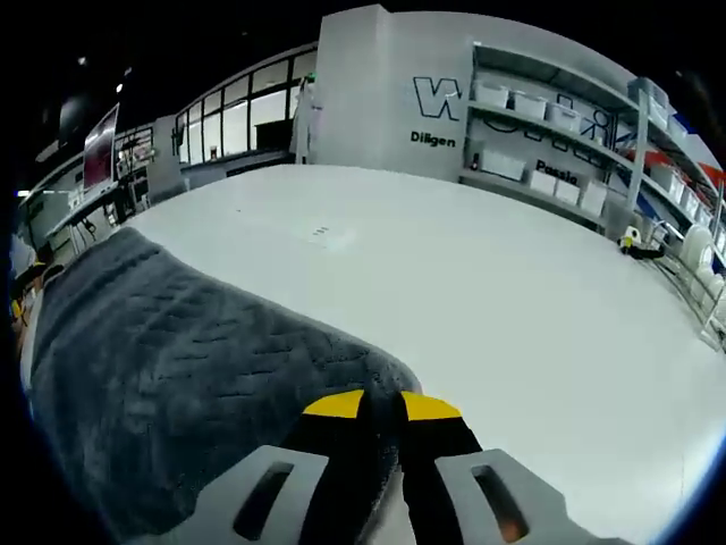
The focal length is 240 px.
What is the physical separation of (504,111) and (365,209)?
5.717 feet

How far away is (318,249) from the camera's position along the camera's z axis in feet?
0.830

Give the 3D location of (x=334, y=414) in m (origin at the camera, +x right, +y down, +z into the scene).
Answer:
(-0.016, 0.050, 0.082)

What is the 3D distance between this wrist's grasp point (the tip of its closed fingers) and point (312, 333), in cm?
5.8

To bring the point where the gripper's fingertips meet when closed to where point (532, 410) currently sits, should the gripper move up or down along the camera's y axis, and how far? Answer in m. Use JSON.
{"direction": "down", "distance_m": 0.021}

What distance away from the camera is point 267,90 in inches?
105.03

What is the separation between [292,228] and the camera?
0.300 metres

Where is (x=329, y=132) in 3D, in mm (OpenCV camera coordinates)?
(-486, -1622, 2166)

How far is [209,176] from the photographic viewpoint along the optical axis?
1745mm

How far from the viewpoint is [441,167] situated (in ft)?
6.954

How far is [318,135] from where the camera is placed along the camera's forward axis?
219.1cm

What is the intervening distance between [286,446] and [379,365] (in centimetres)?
7.3

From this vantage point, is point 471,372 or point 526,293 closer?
point 471,372

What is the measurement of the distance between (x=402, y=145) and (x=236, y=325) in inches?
98.41

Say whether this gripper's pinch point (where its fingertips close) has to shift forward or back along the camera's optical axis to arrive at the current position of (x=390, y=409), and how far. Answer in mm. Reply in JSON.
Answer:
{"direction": "back", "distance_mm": 25}

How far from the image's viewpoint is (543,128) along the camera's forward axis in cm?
135.9

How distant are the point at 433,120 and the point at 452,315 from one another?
2425 millimetres

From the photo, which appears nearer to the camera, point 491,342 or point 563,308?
point 491,342

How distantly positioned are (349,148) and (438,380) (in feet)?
8.532

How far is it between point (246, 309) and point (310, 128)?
2.585 meters

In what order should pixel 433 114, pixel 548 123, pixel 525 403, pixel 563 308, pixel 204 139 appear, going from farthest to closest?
1. pixel 204 139
2. pixel 433 114
3. pixel 548 123
4. pixel 563 308
5. pixel 525 403

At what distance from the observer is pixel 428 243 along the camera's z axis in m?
0.283

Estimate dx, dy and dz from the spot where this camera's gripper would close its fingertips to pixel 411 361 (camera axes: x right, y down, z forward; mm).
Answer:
(11, -8, 13)

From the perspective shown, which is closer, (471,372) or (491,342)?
(471,372)

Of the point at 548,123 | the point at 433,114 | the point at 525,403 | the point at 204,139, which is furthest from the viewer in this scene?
the point at 204,139

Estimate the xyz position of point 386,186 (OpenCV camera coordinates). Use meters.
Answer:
(0.027, -0.232, 0.540)

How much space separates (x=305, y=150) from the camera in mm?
2140
